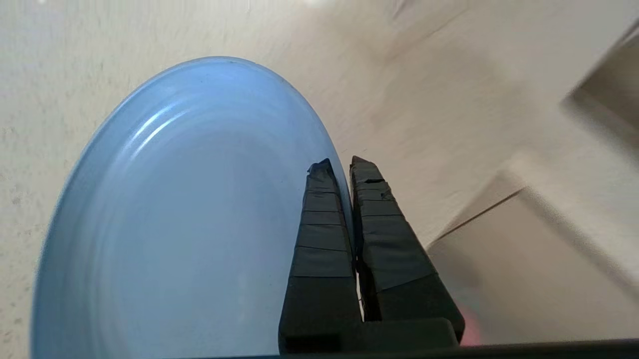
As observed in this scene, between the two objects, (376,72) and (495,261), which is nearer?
(376,72)

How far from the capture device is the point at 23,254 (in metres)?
0.234

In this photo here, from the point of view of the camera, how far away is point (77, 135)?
27.9cm

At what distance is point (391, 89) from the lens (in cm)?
35.5

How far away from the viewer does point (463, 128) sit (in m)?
0.348

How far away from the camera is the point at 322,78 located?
0.346 m

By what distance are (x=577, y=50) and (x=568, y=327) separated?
39.0 centimetres

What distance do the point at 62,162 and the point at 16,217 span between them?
52 mm

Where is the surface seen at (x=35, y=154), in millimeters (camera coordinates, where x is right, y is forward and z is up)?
(-234, 267, 24)

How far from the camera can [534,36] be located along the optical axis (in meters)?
0.446

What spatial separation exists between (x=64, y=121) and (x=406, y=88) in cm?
33.3

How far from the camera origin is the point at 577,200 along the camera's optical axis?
33.1 cm

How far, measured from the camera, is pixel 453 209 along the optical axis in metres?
0.301

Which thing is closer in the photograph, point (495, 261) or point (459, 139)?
point (459, 139)

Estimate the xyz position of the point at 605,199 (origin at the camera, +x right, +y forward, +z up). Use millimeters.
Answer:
(301, 338, -16)

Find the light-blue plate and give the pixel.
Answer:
[174,225]

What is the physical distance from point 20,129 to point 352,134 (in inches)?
11.38
